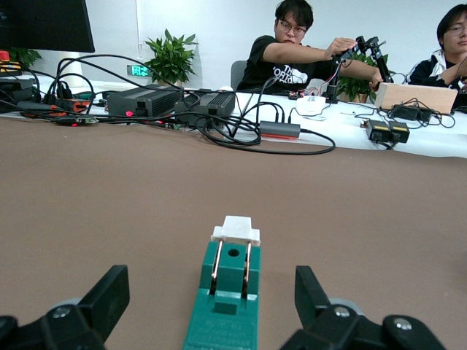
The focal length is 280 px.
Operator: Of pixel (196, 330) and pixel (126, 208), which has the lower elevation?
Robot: Pixel (126, 208)
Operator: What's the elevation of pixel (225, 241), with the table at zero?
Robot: About 1.8 inches
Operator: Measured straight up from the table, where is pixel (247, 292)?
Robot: About 1.3 inches
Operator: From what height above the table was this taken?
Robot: About 7.4 inches
